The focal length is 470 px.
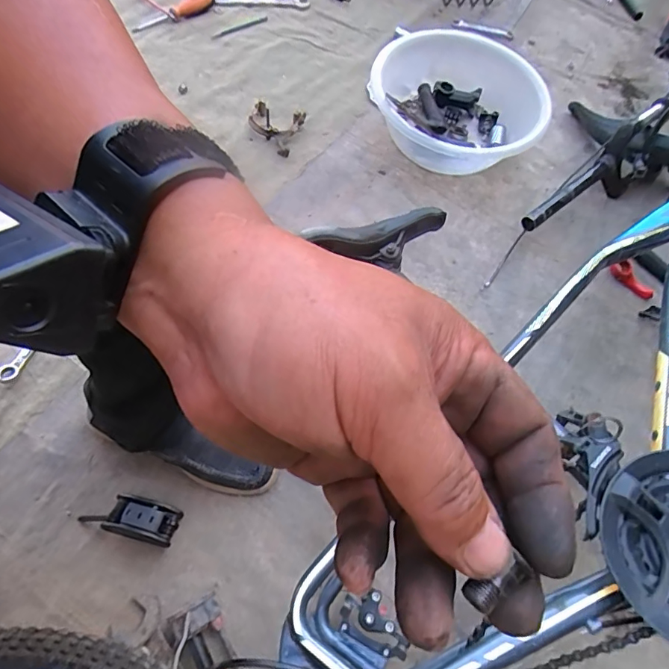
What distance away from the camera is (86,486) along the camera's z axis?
24.37 inches

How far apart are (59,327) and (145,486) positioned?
1.876 ft

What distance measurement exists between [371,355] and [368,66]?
43.56 inches

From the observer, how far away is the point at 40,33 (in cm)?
17.3

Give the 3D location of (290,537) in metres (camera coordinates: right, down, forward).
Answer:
(-0.059, 0.269, 0.618)

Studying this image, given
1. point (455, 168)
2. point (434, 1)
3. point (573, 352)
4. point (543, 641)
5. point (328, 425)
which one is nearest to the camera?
point (328, 425)

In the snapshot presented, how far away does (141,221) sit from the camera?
0.484ft

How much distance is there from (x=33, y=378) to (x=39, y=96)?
62.1 cm

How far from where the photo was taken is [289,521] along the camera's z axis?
0.627 m

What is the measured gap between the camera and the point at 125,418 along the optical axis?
0.513 metres

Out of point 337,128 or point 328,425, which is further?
point 337,128

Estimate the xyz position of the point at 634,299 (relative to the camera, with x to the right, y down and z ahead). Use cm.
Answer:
(52.2, -6.0, 81.1)

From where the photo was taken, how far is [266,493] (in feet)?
2.091

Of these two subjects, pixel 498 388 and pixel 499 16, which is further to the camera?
pixel 499 16

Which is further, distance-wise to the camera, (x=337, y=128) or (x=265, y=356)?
(x=337, y=128)

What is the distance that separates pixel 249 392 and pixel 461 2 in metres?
1.481

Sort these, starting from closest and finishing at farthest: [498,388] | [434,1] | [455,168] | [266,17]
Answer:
[498,388], [455,168], [266,17], [434,1]

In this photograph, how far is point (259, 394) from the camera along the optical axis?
12.4cm

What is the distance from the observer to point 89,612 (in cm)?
55.7

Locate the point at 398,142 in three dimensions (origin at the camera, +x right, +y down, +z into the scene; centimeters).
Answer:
(12.3, -37.1, 90.0)

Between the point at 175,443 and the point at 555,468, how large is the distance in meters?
0.522

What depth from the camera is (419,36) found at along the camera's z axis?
0.939 meters

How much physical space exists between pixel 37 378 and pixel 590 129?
109.8 centimetres
